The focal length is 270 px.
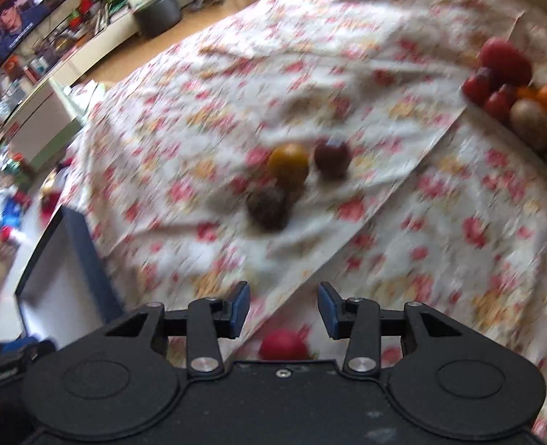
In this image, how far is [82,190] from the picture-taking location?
1.253 ft

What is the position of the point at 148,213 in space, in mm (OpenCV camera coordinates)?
(-130, -9, 259)

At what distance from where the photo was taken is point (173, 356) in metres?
0.199

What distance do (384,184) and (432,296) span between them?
3.87 inches

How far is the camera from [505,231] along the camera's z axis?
6.30 inches

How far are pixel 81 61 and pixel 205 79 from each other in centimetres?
244.9

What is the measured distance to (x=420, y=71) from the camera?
0.255 m

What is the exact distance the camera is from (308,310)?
190 mm

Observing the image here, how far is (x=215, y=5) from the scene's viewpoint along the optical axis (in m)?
1.676

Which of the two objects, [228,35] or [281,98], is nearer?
[281,98]

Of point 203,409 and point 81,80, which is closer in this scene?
point 203,409

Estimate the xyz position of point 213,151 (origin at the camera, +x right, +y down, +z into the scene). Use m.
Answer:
(-0.062, -0.072, 0.265)

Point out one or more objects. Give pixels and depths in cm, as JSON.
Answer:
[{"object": "red fruit", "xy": [283, 344], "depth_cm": 16.4}, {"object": "box", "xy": [59, 273], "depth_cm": 30.8}]

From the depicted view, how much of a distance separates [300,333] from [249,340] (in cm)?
3.8

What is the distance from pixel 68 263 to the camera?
0.303 m

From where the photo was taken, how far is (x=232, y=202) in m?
0.250

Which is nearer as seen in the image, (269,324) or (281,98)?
(269,324)

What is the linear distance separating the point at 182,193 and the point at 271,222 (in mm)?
100
